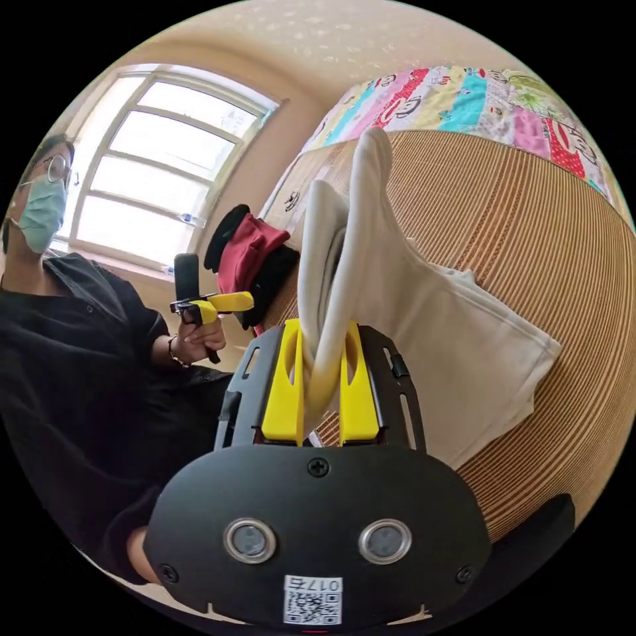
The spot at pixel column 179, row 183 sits 110.9 centimeters from the camera.
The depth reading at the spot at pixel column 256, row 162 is 116.1 centimeters.
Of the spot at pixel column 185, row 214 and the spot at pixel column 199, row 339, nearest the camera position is the spot at pixel column 199, row 339.
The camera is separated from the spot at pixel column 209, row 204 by 124.9 centimeters.
